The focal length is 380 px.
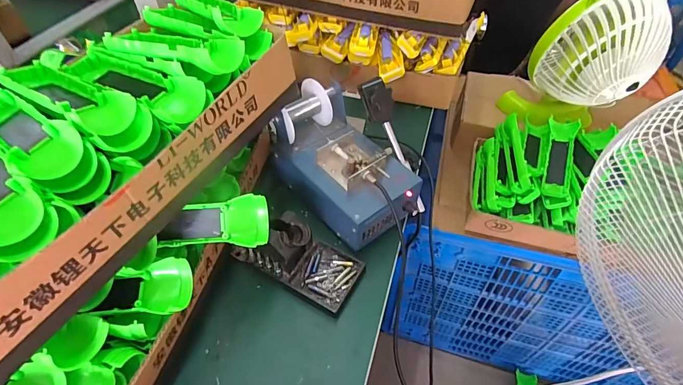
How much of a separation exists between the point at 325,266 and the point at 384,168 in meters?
0.143

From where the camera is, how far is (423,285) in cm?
90.4

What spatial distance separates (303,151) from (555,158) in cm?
48.1

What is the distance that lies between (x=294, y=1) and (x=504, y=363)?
1041 millimetres

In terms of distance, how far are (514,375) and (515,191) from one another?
637mm

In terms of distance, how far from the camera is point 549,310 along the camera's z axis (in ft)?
2.668

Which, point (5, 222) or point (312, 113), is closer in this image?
point (5, 222)

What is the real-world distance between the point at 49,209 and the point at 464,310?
0.870 m

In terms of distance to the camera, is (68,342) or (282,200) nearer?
(68,342)

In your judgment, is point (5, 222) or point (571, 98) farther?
point (571, 98)

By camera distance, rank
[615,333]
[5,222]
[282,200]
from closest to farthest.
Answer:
[5,222] → [615,333] → [282,200]

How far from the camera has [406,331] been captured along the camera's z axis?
3.529 feet

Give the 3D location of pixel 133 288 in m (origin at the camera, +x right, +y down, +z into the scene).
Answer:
(-0.200, 0.092, 0.364)

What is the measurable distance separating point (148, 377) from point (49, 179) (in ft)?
0.627

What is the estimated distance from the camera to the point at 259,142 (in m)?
0.524

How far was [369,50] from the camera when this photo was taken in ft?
2.040

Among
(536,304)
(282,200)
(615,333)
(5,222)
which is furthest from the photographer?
(536,304)

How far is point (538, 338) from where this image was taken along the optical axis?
91.1cm

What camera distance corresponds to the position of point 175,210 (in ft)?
1.142

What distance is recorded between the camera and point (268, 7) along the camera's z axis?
681mm

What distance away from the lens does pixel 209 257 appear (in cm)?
43.1

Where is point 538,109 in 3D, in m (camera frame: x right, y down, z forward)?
(0.426, -0.180, 0.823)

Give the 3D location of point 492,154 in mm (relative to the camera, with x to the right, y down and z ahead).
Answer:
(293, -74, 737)
